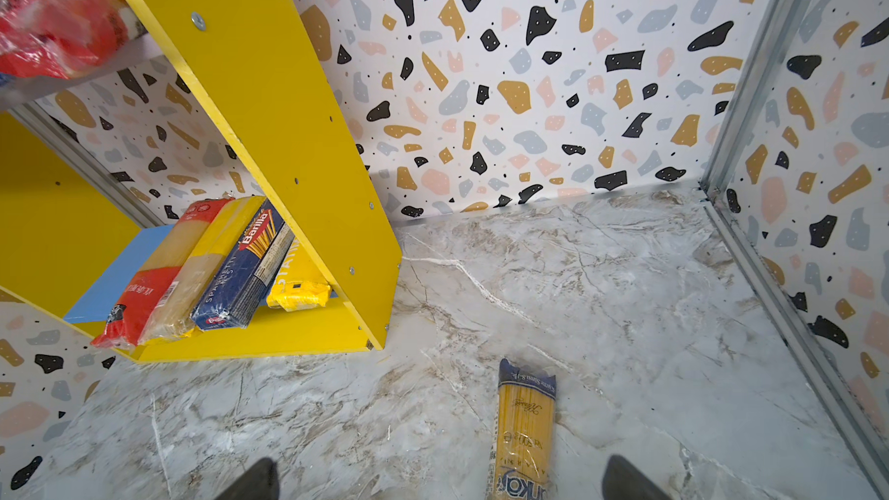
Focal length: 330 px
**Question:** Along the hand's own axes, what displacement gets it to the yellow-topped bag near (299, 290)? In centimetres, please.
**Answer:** 16.4cm to the left; 9.6cm down; 28.7cm forward

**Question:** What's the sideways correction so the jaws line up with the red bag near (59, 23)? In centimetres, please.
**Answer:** 20.9cm to the left

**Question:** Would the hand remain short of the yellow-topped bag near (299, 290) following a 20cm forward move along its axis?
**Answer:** Yes

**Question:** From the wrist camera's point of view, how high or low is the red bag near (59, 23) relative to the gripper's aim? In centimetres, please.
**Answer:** 12.5cm up

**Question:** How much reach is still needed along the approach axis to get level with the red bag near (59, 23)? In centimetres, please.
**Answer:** About 16.5cm

